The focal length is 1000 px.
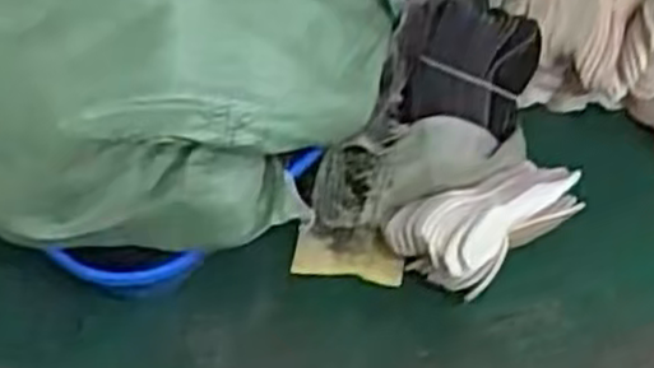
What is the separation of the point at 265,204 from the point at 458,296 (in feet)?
1.077

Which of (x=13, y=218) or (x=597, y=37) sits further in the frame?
(x=597, y=37)

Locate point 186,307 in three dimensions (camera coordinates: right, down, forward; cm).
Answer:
(-20.5, 18.1, 145.5)

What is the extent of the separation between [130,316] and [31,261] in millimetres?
165

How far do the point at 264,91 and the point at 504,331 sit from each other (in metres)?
0.495

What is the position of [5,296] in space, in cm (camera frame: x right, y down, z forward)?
(-45.2, 15.8, 140.1)

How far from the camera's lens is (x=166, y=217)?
1.273 metres

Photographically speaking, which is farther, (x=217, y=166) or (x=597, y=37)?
(x=597, y=37)

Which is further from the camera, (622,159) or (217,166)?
(622,159)

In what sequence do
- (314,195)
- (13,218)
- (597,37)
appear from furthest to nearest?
(597,37) → (314,195) → (13,218)

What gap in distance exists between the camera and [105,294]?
143.5 centimetres

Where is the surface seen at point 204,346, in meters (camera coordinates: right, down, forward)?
(-0.182, 0.242, 1.476)

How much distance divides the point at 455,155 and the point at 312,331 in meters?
0.341

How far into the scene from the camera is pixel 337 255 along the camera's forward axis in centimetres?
147.9

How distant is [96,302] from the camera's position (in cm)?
142.7

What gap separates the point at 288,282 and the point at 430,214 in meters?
0.233

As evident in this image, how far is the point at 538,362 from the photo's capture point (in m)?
1.436

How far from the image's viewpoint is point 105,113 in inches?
47.56

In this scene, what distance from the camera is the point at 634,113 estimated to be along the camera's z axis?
1.669 metres

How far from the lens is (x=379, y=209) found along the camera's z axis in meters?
1.456

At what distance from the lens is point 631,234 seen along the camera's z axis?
154.3 cm

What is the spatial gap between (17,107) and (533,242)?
2.541ft

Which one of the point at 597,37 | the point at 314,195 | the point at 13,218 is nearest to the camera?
the point at 13,218
